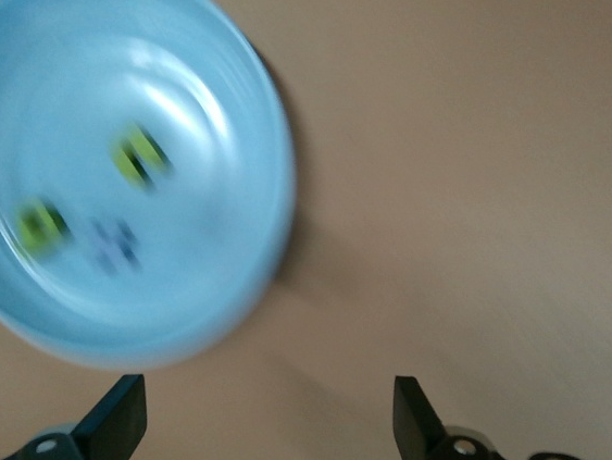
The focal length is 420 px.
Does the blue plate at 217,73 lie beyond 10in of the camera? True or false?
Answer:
false
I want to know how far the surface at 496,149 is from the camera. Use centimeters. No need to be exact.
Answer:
roughly 21cm
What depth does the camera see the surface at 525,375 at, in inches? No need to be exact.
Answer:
roughly 9in
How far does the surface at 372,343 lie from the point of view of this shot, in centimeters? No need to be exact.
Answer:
roughly 23cm
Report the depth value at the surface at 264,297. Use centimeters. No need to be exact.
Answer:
roughly 23cm
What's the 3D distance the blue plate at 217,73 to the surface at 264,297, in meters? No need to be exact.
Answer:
roughly 0.12m
